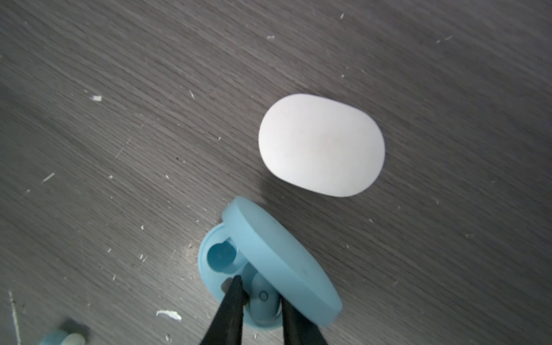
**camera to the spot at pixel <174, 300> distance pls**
0.120 m

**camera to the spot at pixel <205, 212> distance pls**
0.118 m

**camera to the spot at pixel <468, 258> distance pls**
0.109 m

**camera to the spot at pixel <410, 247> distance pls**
0.111 m

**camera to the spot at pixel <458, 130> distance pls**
0.109 m

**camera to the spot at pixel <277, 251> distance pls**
0.065 m

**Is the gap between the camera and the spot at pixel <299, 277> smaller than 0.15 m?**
yes

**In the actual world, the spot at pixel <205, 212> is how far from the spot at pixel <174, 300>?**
0.055 m

